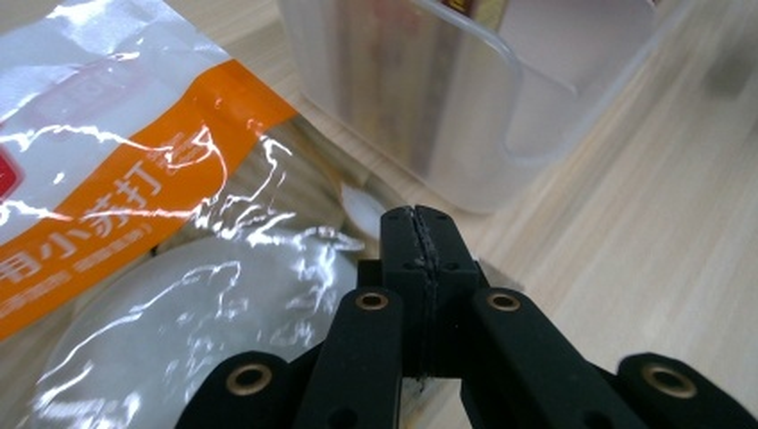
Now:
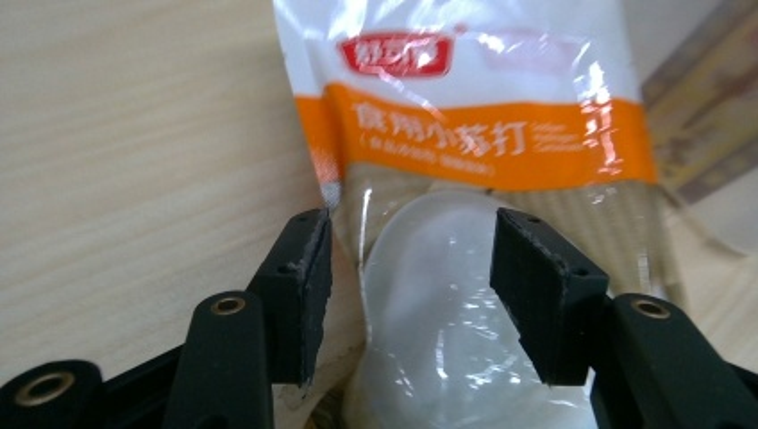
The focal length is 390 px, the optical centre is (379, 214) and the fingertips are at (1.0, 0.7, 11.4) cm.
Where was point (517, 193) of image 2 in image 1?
[186, 226]
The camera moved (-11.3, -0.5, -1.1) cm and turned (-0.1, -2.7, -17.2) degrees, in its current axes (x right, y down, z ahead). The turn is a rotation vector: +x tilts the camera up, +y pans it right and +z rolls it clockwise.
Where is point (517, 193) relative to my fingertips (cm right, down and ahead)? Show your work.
In image 1: (186, 226)
Lens distortion: small
Without the rotation = (186, 226) rotated by (0.1, 2.7, 17.2) degrees = (213, 171)
Parallax in x = 213 - 517 = -304 px
Pixels from centre = 213 - 379 = -166 px
Depth = (focal length · move right - pixels from centre · move ahead) / parallax = (390 · (-11.3) - (-166) · (-1.1)) / (-304) = (-4407 - 182.6) / (-304) = -4589.6 / (-304) = 15.1 cm
Right of the camera = (x - centre x) · depth / focal length = (517 - 379) · 15.1 / 390 = 5.3 cm
Down from the camera = (y - centre y) · depth / focal length = (193 - 214) · 15.1 / 390 = -0.8 cm
From the fingertips = (right, down, depth) - fingertips = (5.3, -0.8, 15.1) - (1.0, 0.7, 11.4) = (4.3, -1.5, 3.7) cm
Between the fingers? no
